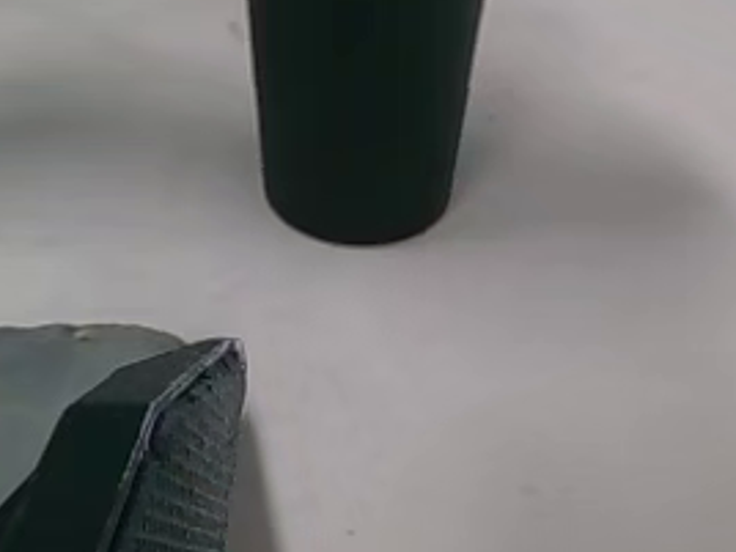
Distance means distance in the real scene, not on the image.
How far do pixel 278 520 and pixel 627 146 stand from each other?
0.677 ft

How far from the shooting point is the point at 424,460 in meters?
0.261

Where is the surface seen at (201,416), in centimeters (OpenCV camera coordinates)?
(-1.3, 1.1, 8.8)

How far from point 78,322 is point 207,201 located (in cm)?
6.7

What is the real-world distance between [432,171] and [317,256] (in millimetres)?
43

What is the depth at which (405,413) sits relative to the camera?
275 millimetres

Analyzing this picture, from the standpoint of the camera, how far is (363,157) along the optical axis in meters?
0.320

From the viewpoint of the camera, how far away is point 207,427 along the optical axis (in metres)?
0.090

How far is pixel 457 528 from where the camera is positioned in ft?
0.801

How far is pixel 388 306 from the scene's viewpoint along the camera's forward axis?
311mm

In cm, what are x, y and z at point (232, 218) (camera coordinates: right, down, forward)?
(-4.1, -1.8, 34.3)

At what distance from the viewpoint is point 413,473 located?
10.15 inches

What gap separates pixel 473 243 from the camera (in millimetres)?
336

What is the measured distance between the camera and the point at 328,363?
11.40 inches

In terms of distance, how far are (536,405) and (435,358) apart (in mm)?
31

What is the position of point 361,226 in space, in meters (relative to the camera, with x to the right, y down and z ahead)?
(-0.001, -0.015, 0.331)
